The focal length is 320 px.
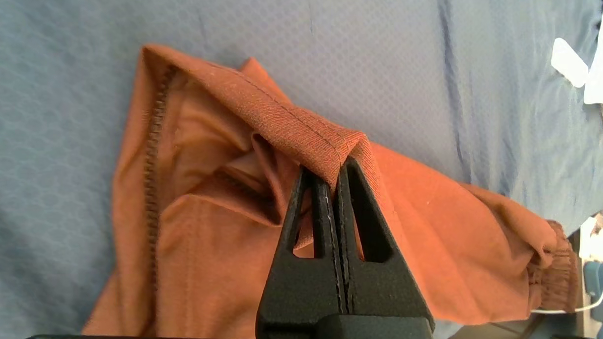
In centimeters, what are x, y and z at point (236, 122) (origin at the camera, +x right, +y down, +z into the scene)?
(-3.3, -2.4, 16.3)

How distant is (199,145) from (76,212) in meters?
0.07

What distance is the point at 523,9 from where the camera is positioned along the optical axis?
438 millimetres

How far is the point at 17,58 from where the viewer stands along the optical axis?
0.443 ft

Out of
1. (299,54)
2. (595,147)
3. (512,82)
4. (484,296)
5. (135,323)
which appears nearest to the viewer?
(135,323)

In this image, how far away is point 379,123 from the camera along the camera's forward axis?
0.27m

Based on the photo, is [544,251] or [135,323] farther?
[544,251]

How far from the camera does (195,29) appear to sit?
0.18 m

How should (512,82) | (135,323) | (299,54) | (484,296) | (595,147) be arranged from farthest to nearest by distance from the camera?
1. (595,147)
2. (512,82)
3. (484,296)
4. (299,54)
5. (135,323)

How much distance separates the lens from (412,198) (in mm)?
260

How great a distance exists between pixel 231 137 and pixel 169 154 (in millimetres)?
32

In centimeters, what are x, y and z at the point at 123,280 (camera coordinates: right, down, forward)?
(-8.3, 5.2, 14.7)

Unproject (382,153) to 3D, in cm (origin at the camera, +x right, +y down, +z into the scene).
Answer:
(6.1, -1.2, 24.3)

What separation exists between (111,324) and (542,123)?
1.936 feet

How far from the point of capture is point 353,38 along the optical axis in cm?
24.7

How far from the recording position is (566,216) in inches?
22.49

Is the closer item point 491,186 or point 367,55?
point 367,55

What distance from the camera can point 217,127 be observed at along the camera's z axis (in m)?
0.16

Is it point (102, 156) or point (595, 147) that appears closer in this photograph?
point (102, 156)

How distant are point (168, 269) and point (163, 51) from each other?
0.340ft

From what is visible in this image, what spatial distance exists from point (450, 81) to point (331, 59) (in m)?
0.16

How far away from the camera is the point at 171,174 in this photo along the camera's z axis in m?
0.16

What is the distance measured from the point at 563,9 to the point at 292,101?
594mm
